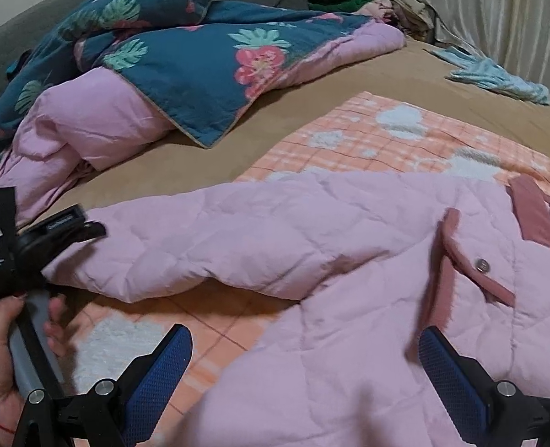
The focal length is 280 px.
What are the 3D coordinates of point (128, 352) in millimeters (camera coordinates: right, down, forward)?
(-137, 112, 212)

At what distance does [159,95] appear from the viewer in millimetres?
442

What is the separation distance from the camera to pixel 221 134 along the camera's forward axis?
0.489 metres

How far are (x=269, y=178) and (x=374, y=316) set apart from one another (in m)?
0.247

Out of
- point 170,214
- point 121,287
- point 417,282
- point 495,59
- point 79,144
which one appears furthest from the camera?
point 495,59

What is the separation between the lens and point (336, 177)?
0.298m

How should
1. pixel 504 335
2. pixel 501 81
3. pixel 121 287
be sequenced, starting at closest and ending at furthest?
pixel 504 335
pixel 121 287
pixel 501 81

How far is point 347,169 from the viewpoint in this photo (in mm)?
370

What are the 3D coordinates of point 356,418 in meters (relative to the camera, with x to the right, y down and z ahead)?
(0.047, 0.117, 0.134)

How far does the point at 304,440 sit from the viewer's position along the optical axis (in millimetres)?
127

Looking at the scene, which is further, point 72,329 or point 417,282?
point 72,329

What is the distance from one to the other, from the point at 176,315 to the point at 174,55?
0.468m

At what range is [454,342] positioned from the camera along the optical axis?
0.140 meters

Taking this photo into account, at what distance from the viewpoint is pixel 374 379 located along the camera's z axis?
0.151m

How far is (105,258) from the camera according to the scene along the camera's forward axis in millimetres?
255

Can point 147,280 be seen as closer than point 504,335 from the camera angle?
No

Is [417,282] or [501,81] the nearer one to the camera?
[417,282]

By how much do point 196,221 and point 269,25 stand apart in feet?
1.822

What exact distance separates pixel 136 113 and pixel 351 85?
495mm

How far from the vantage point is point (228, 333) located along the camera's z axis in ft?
0.717

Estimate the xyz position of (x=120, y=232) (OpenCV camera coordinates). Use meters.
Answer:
(-0.182, 0.007, 0.296)

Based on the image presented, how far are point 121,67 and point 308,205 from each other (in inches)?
18.42

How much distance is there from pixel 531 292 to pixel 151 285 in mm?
315
